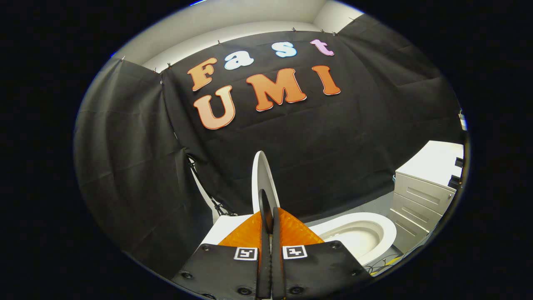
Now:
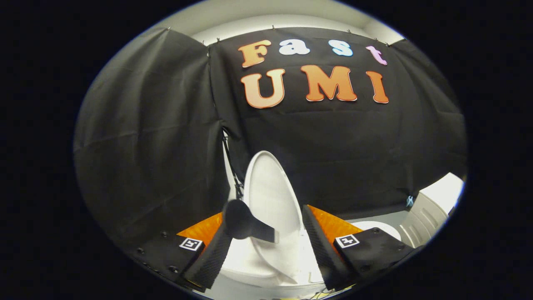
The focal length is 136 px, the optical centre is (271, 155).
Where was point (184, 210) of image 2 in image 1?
[174, 238]
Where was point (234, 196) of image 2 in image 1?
[217, 216]
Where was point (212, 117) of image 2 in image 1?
[175, 146]
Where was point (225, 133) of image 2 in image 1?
[191, 160]
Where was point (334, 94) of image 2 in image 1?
[282, 98]
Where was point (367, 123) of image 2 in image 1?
[324, 119]
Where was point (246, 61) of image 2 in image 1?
[195, 84]
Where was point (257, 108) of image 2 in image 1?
[214, 130]
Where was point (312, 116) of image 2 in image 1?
[266, 126]
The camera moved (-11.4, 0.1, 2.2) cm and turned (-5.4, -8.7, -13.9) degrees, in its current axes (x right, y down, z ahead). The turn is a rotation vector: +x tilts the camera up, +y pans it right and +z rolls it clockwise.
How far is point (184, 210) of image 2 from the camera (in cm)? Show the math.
Same point in image 1: (174, 238)
Lens distortion: too large to triangulate
Depth by eye ≈ 70.5 cm
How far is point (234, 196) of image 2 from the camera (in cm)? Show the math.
Same point in image 1: (217, 216)
Lens distortion: too large to triangulate
Depth by eye ≈ 117.5 cm
